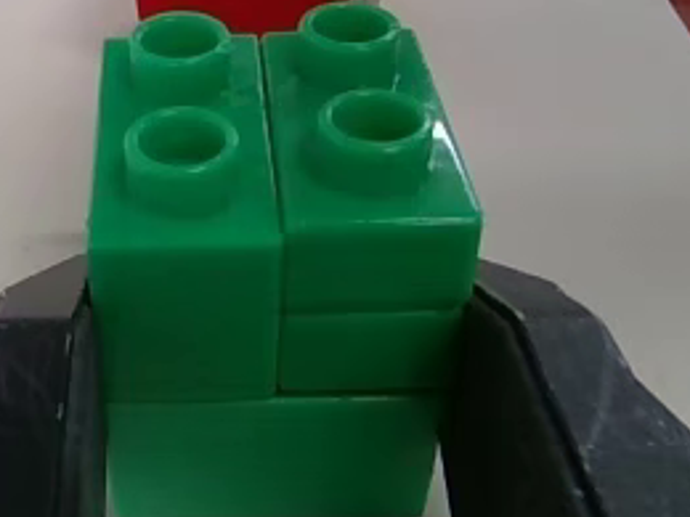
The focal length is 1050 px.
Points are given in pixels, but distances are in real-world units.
How far would I have to move to get from the point at 314,173 to the point at 163,340 in a straight line?
1.9 cm
How far would I have to move to get from the point at 192,478 to the point at 187,213 in a straight line?
2.8 cm
How far would I have to move to get from the point at 234,163 to the point at 149,428 in a straight line?
2.7 cm
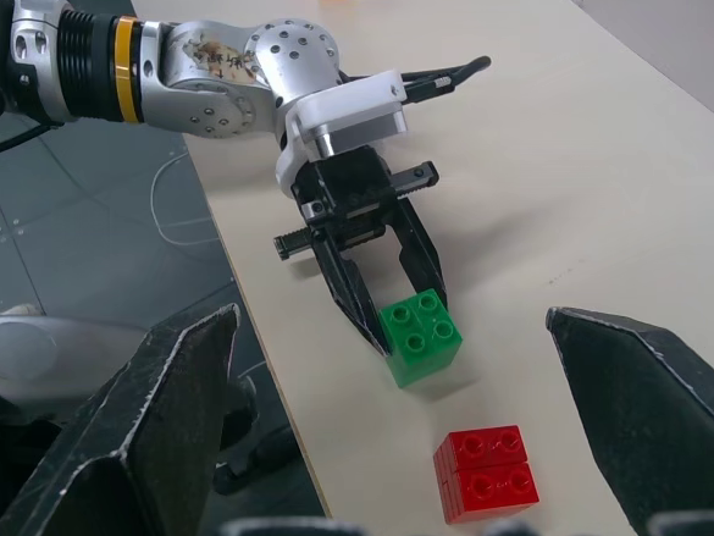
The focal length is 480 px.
How far would I have to move to get from the point at 525,480 to the point at 349,121 in a straight line?
16.8 cm
How far would I have to move to get from the point at 225,209 to the point at 397,432 in a straight line?
17.7 cm
How far would I have to move to get from the point at 64,117 to the point at 210,324 in a straight line?
25.3 cm
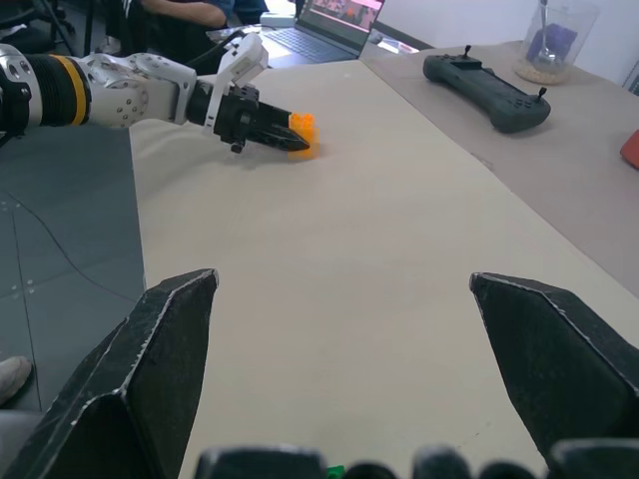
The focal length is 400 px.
How far would I have to move to get from the point at 597,370 to the point at 484,100 in a straight line?
57.7 cm
How far would I have to move to get from the point at 508,113 to the point at 534,14 in a straight line?
27.7 cm
How far would I have to move to get from the point at 506,340 to the point at 466,265 in a straight line?
28.2 cm
